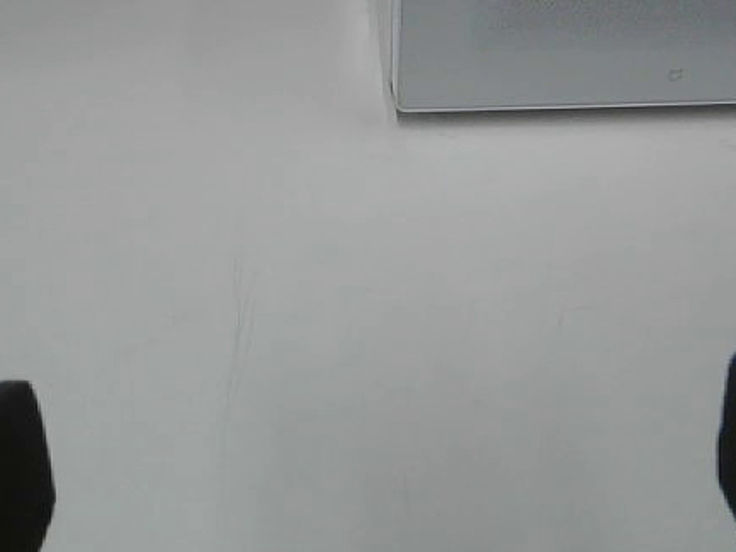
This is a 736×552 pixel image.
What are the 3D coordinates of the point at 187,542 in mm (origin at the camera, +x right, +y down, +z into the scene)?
(-79, 117, 383)

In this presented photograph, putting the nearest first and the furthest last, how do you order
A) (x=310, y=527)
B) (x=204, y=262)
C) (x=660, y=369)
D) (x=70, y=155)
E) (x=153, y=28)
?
1. (x=310, y=527)
2. (x=660, y=369)
3. (x=204, y=262)
4. (x=70, y=155)
5. (x=153, y=28)

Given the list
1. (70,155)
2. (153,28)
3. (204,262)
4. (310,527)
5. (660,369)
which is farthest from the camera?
(153,28)

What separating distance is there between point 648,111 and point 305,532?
0.35 m

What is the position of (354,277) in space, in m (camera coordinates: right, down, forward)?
(-0.008, 0.001, 0.469)

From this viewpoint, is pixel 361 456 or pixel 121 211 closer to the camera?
pixel 361 456

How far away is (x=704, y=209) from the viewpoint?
0.49 meters

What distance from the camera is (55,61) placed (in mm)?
589

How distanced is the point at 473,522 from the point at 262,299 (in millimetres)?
162

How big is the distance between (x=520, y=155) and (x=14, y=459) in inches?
17.57

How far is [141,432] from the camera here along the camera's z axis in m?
0.42

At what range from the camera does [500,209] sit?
49.6 cm

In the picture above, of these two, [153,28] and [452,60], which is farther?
[153,28]

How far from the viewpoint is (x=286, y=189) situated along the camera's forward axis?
511 millimetres

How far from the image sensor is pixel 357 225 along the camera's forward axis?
49.3cm

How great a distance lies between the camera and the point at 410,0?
466 mm

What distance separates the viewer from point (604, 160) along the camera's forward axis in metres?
0.52

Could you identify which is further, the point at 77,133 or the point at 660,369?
the point at 77,133

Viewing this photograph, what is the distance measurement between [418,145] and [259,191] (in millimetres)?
106

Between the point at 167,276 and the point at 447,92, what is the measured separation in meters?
0.20

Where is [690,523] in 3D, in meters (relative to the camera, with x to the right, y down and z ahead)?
(0.145, 0.111, 0.383)

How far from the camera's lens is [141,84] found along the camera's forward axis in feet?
1.88

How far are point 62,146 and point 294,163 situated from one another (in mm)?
149
